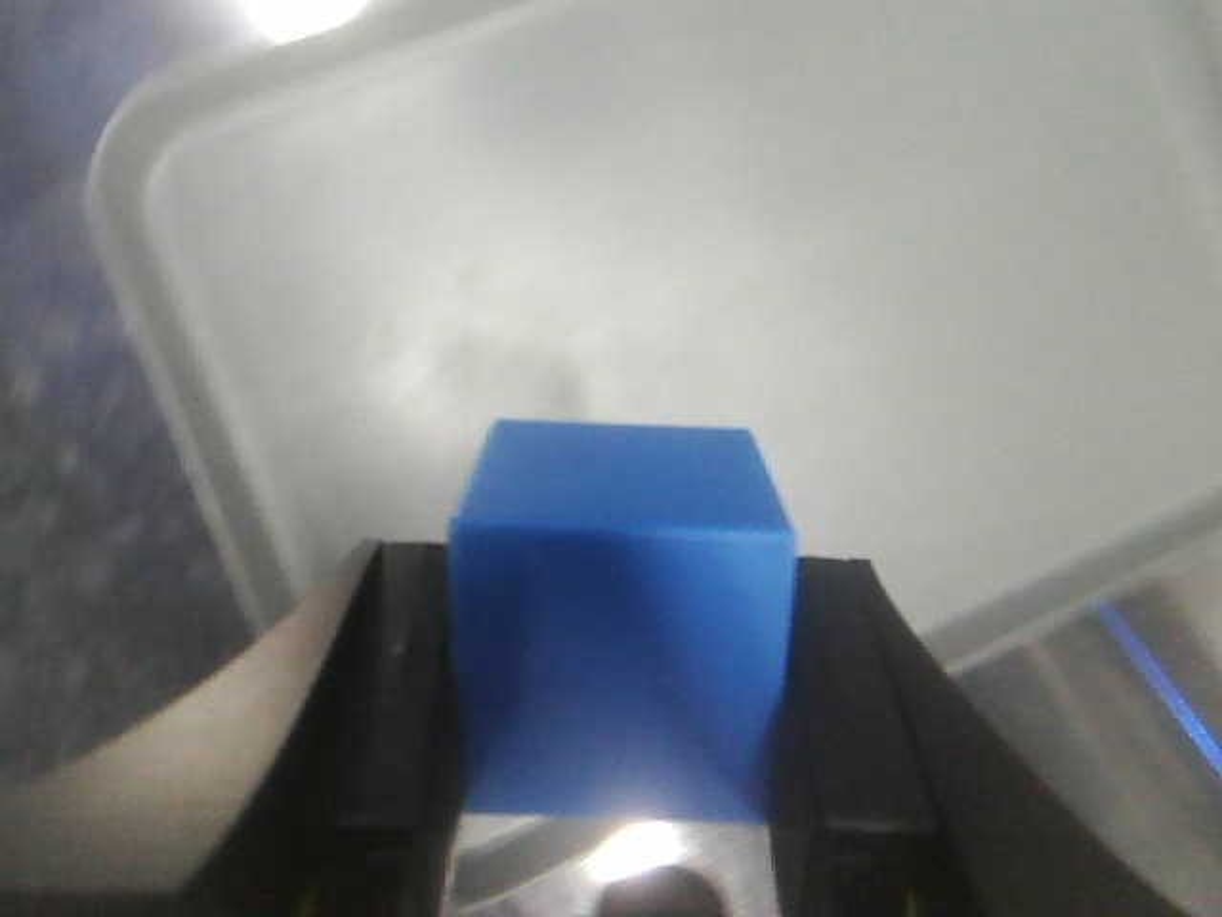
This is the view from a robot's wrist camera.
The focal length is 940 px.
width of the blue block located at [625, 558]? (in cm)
Around 3.5 centimetres, I'd say.
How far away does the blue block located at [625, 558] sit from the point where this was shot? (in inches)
Around 3.8 inches.
